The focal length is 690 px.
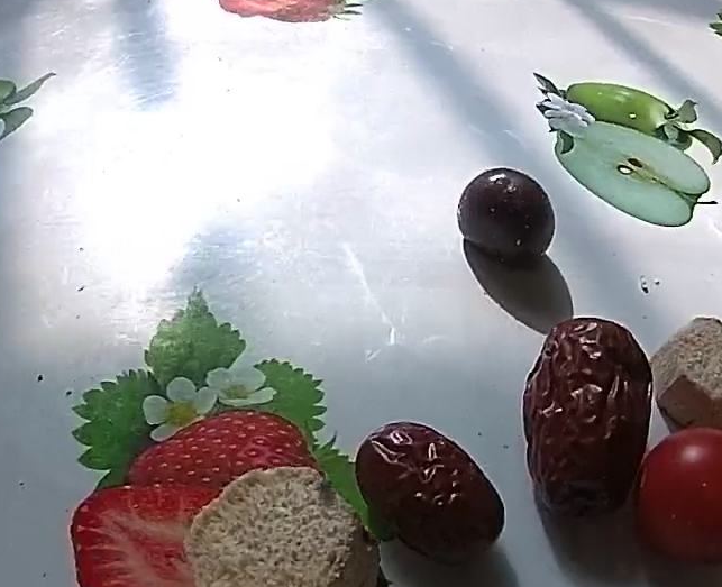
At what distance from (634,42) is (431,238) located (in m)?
0.19

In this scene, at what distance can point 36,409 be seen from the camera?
0.15 meters

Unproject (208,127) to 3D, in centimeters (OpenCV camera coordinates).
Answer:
(-5.2, -5.8, 22.8)

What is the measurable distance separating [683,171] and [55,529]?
0.755 ft

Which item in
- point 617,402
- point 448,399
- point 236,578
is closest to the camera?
point 236,578

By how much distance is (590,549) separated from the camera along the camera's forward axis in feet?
0.44

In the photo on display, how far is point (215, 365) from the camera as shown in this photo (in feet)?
0.53

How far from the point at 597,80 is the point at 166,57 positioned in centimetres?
17.6

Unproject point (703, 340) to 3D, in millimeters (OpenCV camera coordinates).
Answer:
(84, 10, 155)

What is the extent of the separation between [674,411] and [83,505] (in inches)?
5.49

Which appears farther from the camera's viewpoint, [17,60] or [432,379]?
[17,60]

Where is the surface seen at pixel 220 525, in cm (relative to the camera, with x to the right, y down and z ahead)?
(-2.6, 4.1, 11.6)

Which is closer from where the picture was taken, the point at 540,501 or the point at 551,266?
the point at 540,501

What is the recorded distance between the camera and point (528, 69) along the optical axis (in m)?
0.27

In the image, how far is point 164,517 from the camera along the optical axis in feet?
0.45

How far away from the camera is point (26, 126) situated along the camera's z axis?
0.758 feet

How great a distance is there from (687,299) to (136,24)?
0.25 meters

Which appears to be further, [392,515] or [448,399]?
[448,399]

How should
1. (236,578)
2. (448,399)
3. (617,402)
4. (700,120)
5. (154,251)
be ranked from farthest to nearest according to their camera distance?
(700,120) > (154,251) > (448,399) > (617,402) > (236,578)

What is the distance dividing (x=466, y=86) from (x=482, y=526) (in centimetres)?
18.0

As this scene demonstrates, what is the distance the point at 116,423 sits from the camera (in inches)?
5.90

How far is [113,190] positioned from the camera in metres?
0.20

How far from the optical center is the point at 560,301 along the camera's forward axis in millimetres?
182
